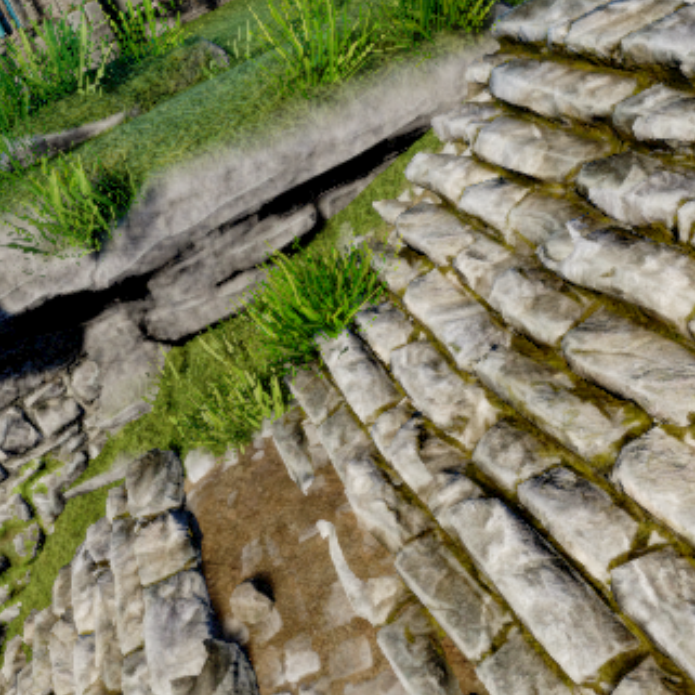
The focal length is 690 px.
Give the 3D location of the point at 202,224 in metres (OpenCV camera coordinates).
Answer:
(-1.21, -0.96, 5.74)

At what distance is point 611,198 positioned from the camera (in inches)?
164

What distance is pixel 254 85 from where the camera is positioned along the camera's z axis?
6075mm

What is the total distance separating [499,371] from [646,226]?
1.00 meters

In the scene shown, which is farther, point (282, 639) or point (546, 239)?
point (546, 239)

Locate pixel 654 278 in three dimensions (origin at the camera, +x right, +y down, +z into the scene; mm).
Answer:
(1426, -280, 3734)

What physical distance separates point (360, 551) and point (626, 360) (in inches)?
72.5

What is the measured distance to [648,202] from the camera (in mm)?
3955

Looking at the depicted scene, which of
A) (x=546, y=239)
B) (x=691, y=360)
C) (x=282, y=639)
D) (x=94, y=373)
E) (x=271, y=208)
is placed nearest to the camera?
(x=691, y=360)

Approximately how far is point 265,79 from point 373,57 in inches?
34.3

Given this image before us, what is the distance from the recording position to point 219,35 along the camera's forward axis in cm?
826

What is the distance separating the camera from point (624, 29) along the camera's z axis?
483 centimetres

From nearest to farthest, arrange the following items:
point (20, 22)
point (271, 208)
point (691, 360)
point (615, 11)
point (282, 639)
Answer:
point (691, 360)
point (282, 639)
point (615, 11)
point (271, 208)
point (20, 22)

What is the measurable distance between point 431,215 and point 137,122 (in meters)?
2.76

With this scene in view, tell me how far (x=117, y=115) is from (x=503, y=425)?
4.71 m

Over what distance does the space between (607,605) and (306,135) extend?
4.05 meters

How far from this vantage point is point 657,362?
3.57 meters

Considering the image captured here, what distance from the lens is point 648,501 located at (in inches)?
125

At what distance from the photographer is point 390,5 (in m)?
5.88

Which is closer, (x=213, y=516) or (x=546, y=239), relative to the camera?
(x=546, y=239)

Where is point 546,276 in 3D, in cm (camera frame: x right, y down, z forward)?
(111, -36, 444)

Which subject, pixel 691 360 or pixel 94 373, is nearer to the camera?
pixel 691 360

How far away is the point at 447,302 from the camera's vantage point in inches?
193
